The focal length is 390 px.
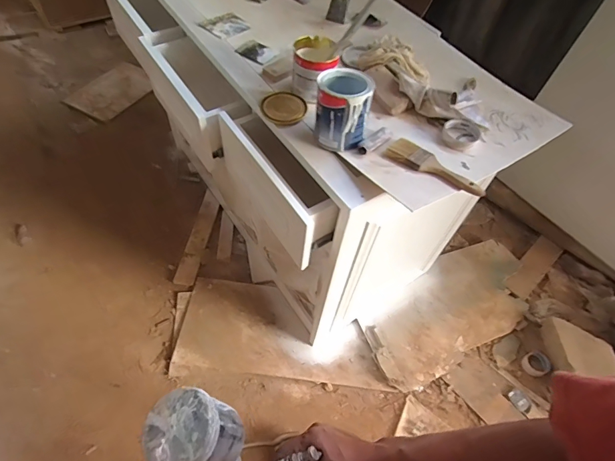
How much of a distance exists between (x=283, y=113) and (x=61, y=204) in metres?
1.396

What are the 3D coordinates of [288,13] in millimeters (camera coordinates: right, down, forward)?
(-58, -658, 1171)

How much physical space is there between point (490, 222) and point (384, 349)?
2.810 feet

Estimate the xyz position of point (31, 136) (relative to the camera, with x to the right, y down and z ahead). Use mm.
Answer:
(-1386, -472, 1946)

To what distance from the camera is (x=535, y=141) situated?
2.916ft

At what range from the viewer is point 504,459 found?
39.8 centimetres

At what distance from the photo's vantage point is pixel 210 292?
151.9 centimetres

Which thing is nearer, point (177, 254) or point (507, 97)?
point (507, 97)

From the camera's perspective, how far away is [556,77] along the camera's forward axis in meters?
1.964

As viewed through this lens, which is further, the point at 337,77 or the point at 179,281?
the point at 179,281

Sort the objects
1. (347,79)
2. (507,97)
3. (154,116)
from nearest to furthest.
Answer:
(347,79) < (507,97) < (154,116)

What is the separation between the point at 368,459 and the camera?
44.6 cm

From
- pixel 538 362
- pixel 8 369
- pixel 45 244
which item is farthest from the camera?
pixel 45 244

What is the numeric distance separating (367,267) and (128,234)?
1.053 m

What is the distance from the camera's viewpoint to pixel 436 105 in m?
0.879

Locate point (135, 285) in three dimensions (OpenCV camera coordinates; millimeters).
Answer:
(-688, 220, 1546)

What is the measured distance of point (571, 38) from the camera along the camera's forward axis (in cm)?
180.7

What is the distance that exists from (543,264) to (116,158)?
208.3cm

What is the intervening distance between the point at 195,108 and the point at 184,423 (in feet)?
2.396

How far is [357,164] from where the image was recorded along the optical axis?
2.597 ft

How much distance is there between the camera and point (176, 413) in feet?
1.260

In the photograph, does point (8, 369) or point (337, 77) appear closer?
point (337, 77)

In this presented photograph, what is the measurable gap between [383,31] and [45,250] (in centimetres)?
156.6
